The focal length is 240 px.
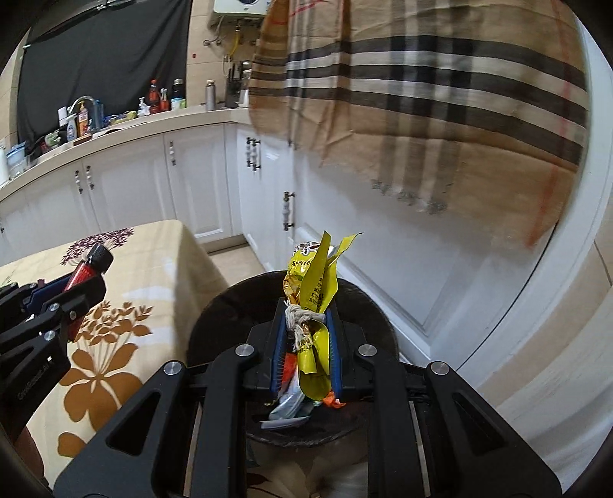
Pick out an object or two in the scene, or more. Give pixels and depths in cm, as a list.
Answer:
- black-lined trash bin (215, 326): 30.6 cm
- crumpled yellow snack wrapper (312, 303): 10.7 cm

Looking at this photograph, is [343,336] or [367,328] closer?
[343,336]

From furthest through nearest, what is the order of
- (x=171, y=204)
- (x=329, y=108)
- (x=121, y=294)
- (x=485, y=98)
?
1. (x=171, y=204)
2. (x=329, y=108)
3. (x=121, y=294)
4. (x=485, y=98)

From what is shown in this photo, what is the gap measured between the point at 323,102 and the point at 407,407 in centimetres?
38.4

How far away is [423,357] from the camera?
345 mm

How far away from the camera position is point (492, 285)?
222 mm

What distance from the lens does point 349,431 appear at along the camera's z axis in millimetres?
177

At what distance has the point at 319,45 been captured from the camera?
28.5cm

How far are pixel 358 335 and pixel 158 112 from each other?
1713 mm

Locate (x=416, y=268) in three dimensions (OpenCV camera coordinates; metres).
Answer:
(0.165, 0.033, 0.332)

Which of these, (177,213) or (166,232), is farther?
(177,213)

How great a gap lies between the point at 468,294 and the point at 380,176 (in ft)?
0.647

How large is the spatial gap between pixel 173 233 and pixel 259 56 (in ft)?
1.387

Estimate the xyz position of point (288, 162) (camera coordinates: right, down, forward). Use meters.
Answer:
(-0.051, -0.225, 0.605)

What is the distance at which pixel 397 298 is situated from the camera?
38.5 cm

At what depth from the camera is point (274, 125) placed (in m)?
0.492

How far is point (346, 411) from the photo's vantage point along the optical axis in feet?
0.823

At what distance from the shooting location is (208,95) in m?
1.159
